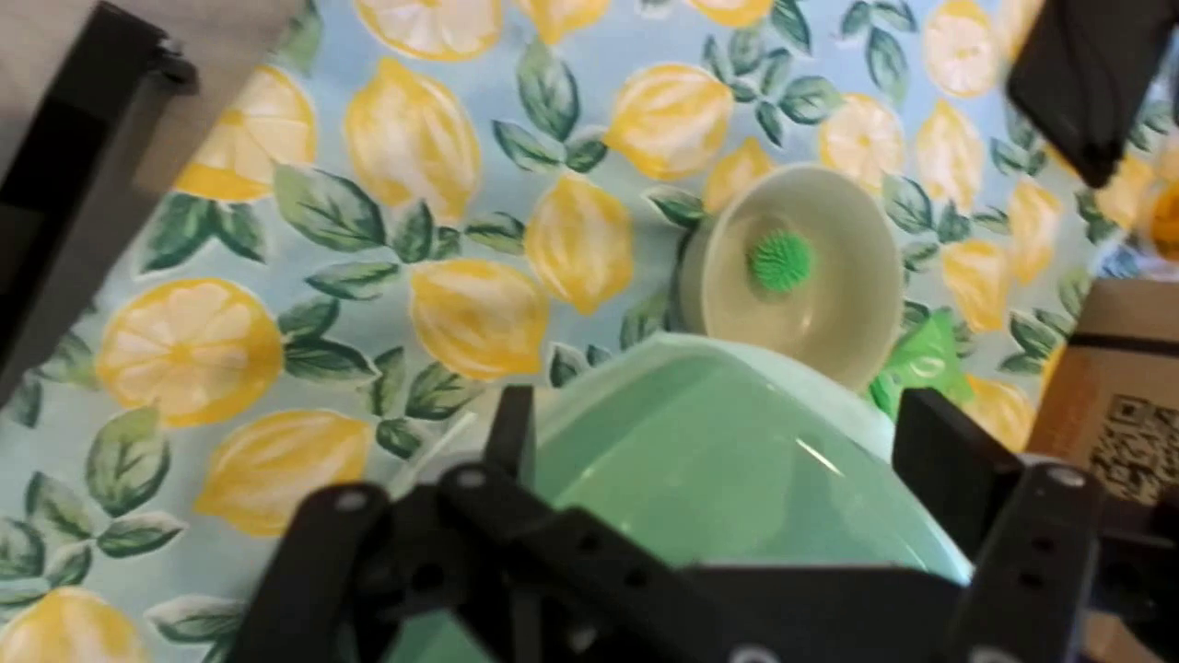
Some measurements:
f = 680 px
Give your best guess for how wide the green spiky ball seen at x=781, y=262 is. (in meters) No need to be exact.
About 0.04 meters.

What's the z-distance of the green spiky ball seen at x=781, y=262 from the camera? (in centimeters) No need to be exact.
About 43 centimeters.

